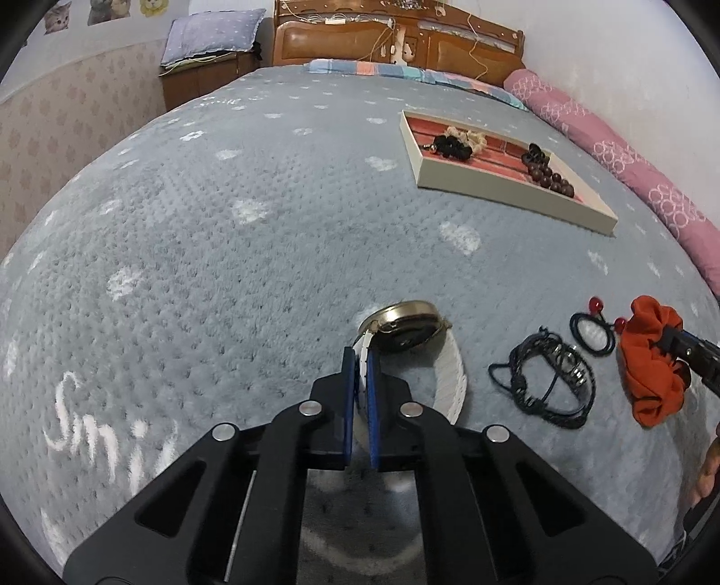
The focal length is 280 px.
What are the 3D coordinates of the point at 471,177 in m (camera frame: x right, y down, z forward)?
(0.120, -0.119, 0.268)

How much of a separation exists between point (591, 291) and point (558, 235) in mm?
87

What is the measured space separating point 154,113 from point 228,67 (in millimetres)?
580

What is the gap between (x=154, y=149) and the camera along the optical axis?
1.122 feet

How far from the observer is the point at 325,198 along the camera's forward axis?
9.84 inches

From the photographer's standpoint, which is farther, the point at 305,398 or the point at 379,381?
the point at 305,398

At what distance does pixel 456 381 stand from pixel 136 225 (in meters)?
0.295

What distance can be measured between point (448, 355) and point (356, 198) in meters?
0.174

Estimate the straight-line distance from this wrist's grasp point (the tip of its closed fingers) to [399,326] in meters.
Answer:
0.025

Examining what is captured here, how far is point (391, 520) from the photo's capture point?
87mm

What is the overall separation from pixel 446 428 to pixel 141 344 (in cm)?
16.6

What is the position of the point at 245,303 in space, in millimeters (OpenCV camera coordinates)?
(-71, 10, 161)

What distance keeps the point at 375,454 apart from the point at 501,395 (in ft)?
0.359

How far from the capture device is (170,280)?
16.3 centimetres

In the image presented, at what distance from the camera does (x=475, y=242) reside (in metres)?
0.232

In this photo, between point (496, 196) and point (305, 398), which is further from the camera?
point (496, 196)

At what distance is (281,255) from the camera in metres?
0.194

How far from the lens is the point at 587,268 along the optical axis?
0.762 ft

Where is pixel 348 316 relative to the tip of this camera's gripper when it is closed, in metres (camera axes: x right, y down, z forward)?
(-0.007, -0.017, 0.036)

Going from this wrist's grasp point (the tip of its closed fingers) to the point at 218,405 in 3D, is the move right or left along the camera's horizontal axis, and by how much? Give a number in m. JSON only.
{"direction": "left", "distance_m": 0.069}

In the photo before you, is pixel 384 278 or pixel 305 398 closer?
pixel 305 398

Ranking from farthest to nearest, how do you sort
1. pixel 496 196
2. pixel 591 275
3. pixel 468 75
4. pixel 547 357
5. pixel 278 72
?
pixel 468 75 > pixel 278 72 > pixel 496 196 > pixel 591 275 > pixel 547 357

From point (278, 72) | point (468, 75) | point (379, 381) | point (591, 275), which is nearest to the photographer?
point (379, 381)

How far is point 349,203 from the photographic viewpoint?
0.248 meters

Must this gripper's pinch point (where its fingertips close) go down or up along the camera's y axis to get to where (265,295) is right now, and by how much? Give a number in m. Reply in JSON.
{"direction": "up", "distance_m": 0.029}

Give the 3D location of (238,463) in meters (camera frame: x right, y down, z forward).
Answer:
(-0.030, 0.044, 0.054)

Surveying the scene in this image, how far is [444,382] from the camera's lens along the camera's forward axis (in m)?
0.137
